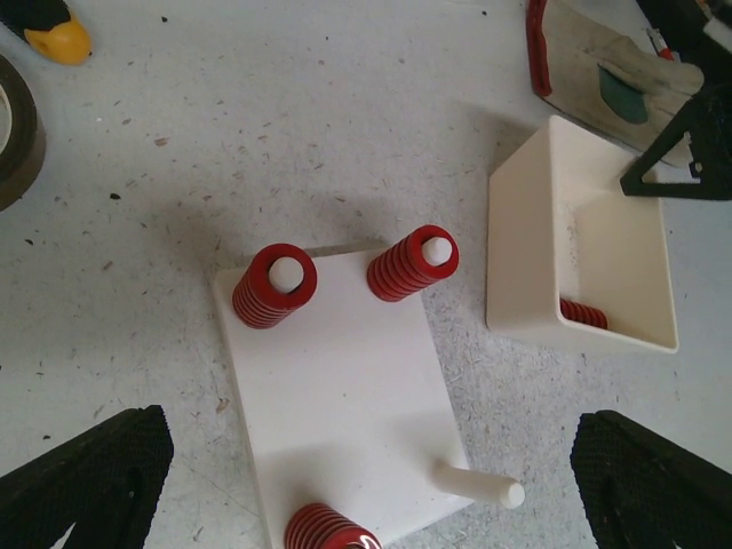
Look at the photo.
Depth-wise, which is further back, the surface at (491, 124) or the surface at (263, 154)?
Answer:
the surface at (491, 124)
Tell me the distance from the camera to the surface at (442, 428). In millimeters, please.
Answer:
roughly 261 millimetres
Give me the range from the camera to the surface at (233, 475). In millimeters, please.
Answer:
roughly 222 millimetres
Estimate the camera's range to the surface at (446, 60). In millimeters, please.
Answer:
roughly 373 millimetres
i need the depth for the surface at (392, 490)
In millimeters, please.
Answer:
roughly 238 millimetres
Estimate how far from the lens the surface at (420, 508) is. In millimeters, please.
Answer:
roughly 243 millimetres
